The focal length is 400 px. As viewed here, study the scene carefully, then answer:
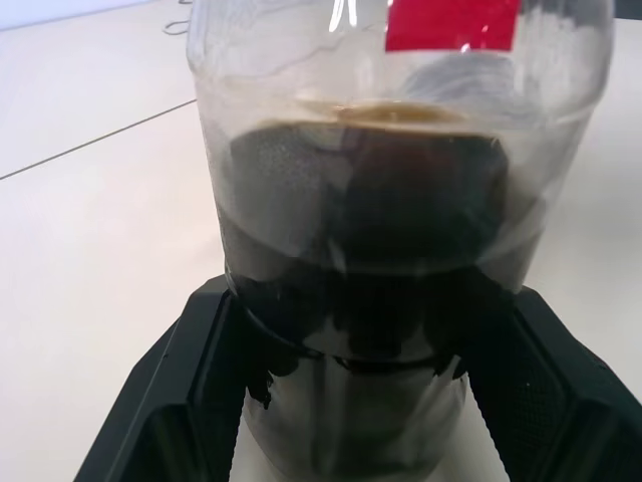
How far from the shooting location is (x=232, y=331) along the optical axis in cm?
7.2

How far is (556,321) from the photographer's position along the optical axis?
0.070m

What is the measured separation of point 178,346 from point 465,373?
57 mm

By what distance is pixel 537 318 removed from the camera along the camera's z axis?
71mm

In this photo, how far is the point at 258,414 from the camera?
8.7 cm

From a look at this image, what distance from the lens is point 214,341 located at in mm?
66

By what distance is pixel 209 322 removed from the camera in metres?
0.068

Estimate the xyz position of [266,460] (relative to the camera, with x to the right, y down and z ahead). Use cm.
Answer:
(-1.4, 5.6, 10.0)

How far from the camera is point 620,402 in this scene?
0.203 ft

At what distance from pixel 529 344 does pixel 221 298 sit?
55 mm

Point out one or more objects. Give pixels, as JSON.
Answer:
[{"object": "small squat clear plastic bottle", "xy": [401, 201]}, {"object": "dark brown cola-like drink", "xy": [372, 220]}]

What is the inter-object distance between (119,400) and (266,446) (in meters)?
0.041

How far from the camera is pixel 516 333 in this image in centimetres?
7.0

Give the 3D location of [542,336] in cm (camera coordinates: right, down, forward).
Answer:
(3.8, 1.6, 6.7)
